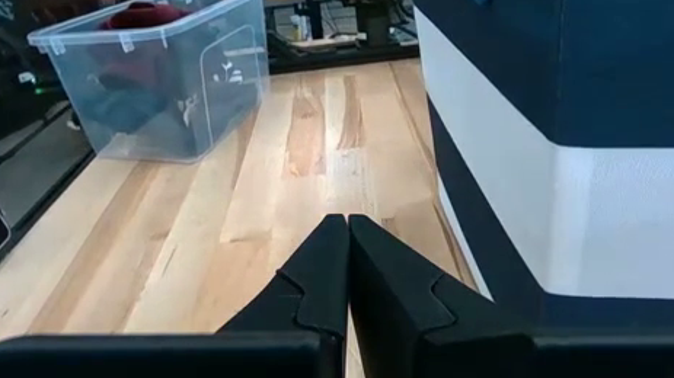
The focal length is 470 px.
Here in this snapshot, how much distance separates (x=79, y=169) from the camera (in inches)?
20.68

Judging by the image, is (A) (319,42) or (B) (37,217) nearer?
(B) (37,217)

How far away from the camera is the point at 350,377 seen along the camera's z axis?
26.7 cm

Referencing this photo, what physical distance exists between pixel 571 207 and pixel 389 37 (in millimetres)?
629

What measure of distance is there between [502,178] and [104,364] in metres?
0.190

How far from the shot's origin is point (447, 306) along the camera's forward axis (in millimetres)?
66

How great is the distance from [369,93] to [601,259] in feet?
1.625

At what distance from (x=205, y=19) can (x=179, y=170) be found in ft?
0.524

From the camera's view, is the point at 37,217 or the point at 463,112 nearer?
the point at 463,112

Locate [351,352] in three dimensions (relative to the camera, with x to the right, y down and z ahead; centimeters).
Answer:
(0.8, 9.5, 28.2)

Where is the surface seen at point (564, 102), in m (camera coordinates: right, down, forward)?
(0.063, -0.024, 0.133)

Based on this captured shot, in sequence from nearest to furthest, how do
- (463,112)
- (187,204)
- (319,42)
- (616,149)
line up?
(616,149) → (463,112) → (187,204) → (319,42)

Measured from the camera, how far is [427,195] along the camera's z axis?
41.1 centimetres

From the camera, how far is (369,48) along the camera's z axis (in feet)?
2.432

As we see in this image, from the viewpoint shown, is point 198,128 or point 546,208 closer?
point 546,208

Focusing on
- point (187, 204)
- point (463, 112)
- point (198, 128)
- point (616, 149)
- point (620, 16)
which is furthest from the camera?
point (198, 128)

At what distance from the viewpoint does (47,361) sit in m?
0.035

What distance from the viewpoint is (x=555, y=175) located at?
14.8 centimetres

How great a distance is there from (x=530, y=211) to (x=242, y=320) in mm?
143

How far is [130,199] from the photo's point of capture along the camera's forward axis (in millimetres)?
455

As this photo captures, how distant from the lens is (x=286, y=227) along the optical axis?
1.285 feet

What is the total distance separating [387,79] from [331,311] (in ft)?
2.103

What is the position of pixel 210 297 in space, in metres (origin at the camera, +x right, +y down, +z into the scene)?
(-0.088, 0.075, 0.329)
